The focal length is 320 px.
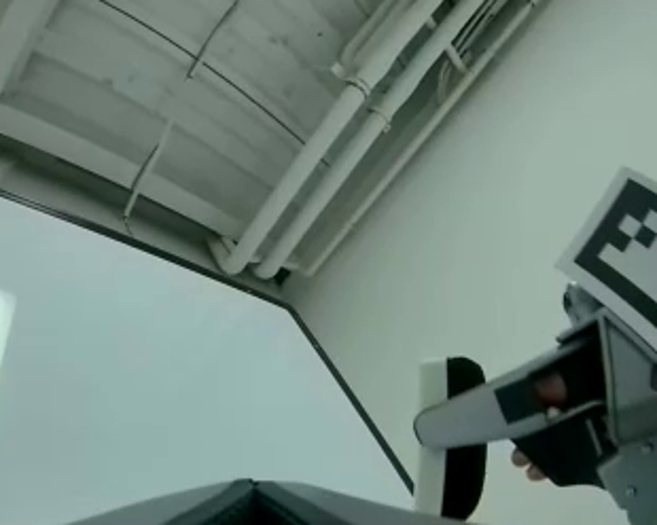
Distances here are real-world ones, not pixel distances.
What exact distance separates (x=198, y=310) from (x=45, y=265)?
0.524ft

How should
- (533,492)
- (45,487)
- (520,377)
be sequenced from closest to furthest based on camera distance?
(45,487) < (520,377) < (533,492)

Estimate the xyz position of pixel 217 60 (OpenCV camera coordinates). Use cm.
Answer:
(-44.3, -92.1, 130.1)

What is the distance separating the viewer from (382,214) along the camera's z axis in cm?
168.7

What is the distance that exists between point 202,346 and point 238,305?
138 millimetres

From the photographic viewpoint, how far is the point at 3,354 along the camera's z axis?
0.115 metres

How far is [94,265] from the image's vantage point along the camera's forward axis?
0.250m

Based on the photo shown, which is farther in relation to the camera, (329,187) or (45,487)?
(329,187)

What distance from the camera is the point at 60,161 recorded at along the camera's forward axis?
1.088m

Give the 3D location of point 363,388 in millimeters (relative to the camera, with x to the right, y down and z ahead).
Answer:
(165, 533, 1318)

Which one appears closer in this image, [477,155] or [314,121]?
[477,155]

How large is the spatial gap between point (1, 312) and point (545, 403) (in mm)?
318

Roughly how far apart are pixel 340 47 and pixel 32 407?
74.75 inches

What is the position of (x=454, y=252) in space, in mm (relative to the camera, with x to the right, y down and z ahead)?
(527, -49, 1363)

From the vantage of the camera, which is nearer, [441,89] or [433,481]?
[433,481]

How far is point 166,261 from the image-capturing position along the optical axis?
366 mm

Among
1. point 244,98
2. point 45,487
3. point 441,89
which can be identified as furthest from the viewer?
point 441,89

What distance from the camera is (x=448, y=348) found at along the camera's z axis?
3.936ft

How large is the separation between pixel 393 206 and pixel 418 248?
300mm

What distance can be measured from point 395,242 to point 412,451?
0.927 metres

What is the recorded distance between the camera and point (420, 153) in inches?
67.21

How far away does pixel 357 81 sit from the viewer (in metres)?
1.290

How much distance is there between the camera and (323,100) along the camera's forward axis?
5.532 feet
